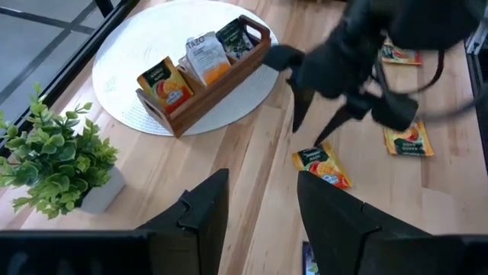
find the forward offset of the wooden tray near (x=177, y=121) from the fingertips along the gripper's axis About 273 millimetres, forward only.
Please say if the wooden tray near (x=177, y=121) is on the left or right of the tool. The answer is left.
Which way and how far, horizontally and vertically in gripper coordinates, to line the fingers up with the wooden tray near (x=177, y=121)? It's 117 millimetres to the left and 50 millimetres down.
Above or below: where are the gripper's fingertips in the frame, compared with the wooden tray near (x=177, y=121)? The gripper's fingertips appear below the wooden tray near (x=177, y=121) in the frame.
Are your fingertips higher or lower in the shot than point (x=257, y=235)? In the shot, the fingertips appear higher than point (x=257, y=235).
